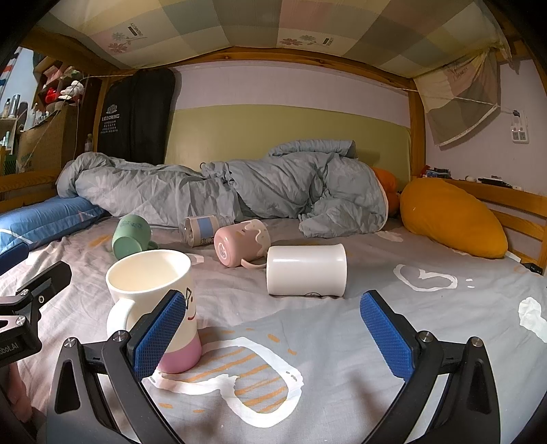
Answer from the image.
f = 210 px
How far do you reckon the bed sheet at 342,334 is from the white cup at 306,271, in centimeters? ~10.0 centimeters
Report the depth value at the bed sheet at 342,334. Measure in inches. ~8.2 inches
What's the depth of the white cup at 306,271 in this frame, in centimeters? ~27.9 centimeters
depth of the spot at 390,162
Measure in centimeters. ~107.5 centimeters
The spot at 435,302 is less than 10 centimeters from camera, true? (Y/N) N
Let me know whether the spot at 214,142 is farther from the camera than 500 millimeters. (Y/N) Y
